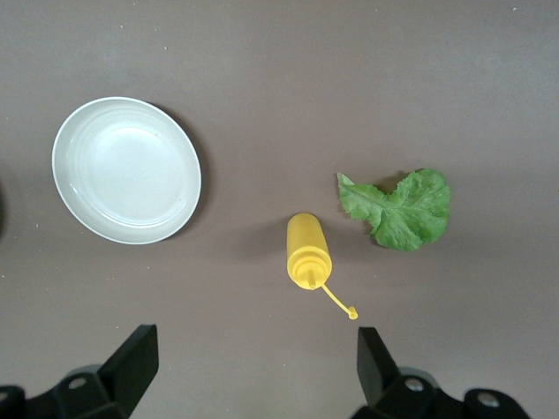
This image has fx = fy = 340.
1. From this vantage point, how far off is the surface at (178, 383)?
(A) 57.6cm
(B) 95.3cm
A
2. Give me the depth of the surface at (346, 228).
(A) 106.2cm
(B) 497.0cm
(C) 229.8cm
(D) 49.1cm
D
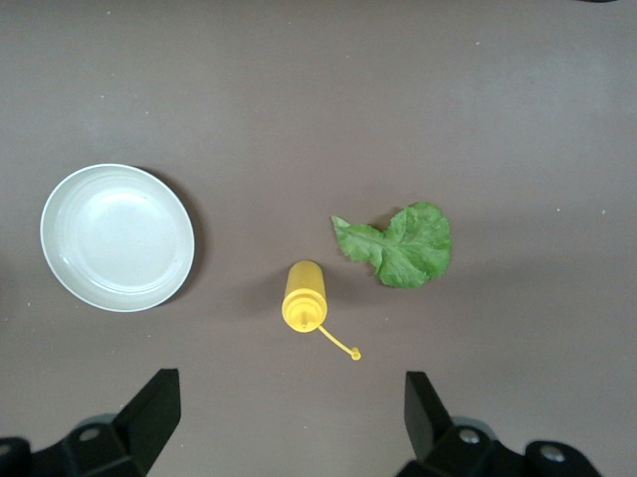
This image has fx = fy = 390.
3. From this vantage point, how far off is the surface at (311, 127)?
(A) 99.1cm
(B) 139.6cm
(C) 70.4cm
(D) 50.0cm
D
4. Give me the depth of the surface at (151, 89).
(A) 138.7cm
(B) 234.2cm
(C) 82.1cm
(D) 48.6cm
D
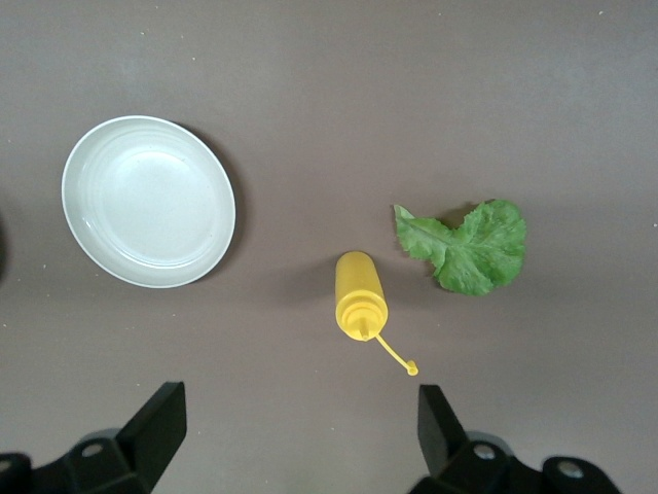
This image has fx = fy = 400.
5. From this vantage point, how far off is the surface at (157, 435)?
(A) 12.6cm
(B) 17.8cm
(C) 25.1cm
A
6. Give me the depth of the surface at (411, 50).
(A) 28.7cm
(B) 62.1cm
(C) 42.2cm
C
